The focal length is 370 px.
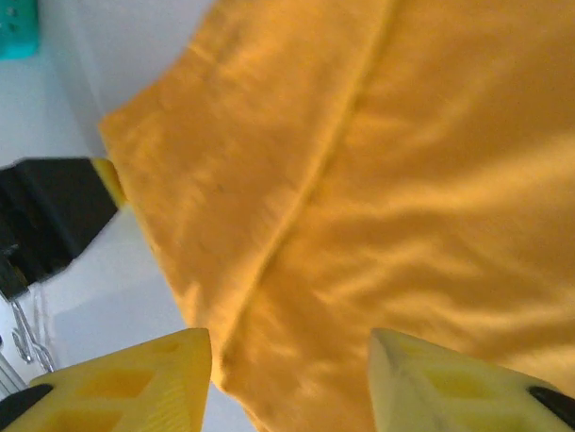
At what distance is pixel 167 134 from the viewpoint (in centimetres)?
22.2

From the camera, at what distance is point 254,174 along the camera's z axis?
19.1 cm

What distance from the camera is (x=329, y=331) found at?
185mm

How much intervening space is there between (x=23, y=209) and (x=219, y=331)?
122 millimetres

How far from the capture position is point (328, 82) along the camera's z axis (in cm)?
15.8

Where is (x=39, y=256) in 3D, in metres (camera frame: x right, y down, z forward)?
(-0.134, 0.022, 0.196)

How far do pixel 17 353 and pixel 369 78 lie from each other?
56.3 centimetres

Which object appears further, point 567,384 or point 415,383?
point 567,384

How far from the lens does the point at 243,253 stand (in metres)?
0.187

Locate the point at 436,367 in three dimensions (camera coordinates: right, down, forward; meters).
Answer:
(0.028, 0.029, 0.070)

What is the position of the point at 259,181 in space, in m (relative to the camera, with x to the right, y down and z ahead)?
(-0.014, -0.017, 0.189)

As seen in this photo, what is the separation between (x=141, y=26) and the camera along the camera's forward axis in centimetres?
22.4

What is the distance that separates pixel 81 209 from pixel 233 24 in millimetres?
129

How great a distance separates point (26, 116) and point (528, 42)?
1.266 ft

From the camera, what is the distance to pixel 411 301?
0.524 feet

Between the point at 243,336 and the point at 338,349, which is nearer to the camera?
the point at 338,349

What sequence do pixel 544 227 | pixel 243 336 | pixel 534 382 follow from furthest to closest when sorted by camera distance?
pixel 243 336 → pixel 544 227 → pixel 534 382

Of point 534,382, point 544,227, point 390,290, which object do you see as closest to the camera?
point 534,382

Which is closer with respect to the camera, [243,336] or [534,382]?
[534,382]

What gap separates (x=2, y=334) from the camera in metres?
0.503

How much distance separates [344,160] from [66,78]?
246 mm

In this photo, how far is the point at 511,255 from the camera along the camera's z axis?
0.134 metres

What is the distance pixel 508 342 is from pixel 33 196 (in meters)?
0.234
